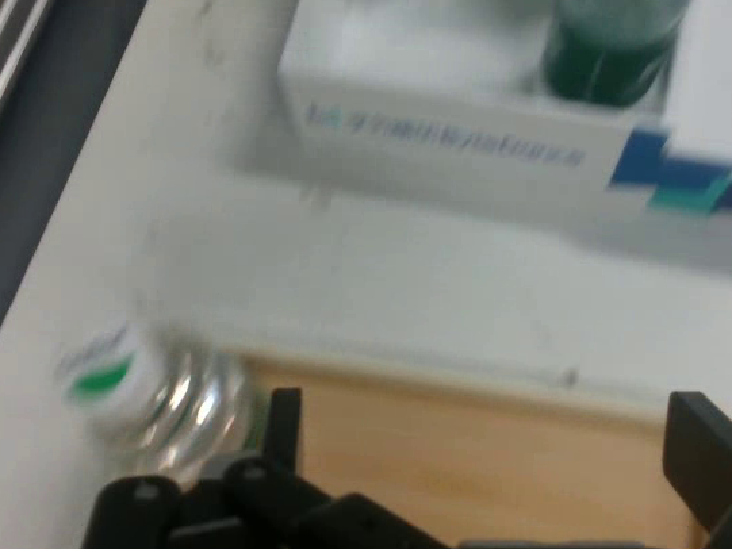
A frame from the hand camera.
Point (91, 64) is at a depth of 54 cm.
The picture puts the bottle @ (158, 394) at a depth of 28 cm.
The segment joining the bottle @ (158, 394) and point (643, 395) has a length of 26 cm.
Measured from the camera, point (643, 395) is 43 cm away.
